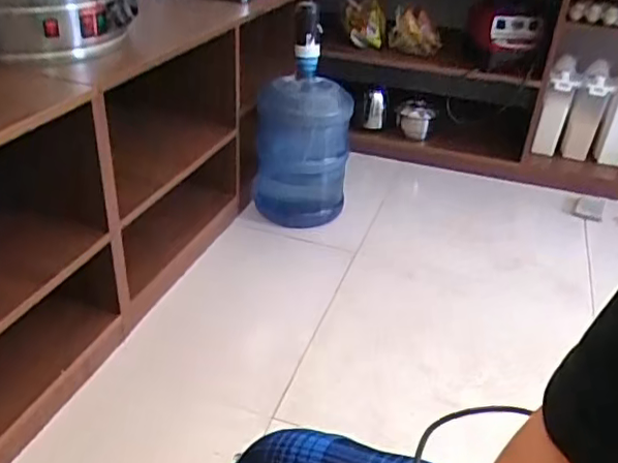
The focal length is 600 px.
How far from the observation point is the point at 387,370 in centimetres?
129.6

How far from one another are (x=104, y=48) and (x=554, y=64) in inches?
53.28

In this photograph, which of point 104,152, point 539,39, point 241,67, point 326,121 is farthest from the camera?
point 539,39

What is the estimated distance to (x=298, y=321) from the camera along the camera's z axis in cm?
173.1

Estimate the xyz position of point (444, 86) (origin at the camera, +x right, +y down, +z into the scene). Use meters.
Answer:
(0.457, -0.488, 2.015)

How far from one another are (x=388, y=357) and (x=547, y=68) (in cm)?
110.1

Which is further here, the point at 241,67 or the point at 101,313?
the point at 241,67

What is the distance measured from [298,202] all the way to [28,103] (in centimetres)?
76.9

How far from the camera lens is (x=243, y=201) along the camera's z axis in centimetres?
179.9

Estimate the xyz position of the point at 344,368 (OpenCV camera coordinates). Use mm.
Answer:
(74, 284, 1241)

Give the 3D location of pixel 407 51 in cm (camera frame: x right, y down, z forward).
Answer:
(33.8, -61.7, 205.1)

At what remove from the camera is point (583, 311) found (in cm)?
155.8

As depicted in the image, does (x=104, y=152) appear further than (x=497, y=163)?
No

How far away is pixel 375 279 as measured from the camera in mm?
1348

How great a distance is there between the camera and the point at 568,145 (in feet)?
6.507

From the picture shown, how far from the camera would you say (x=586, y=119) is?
1.961 metres

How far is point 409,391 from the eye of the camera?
1.293m

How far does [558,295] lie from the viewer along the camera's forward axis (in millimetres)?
1550

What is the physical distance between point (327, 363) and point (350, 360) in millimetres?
57

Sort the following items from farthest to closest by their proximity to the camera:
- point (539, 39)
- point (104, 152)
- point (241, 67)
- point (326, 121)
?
1. point (539, 39)
2. point (326, 121)
3. point (241, 67)
4. point (104, 152)

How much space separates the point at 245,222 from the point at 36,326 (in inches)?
24.40

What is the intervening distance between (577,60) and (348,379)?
1.303 m

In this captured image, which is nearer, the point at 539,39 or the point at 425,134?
the point at 539,39
